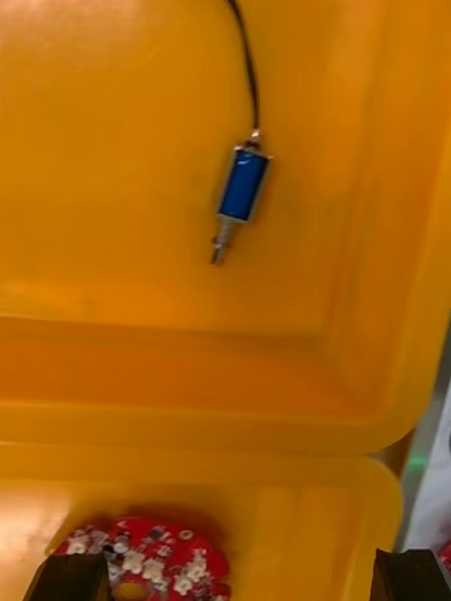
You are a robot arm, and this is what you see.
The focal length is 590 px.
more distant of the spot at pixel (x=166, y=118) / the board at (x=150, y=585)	The board at (x=150, y=585)
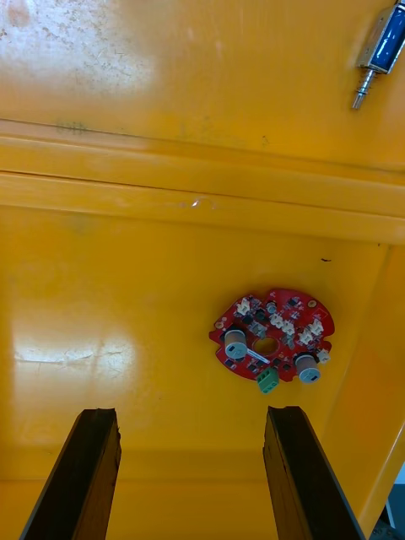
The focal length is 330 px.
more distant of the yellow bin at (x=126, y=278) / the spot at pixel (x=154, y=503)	The spot at pixel (x=154, y=503)
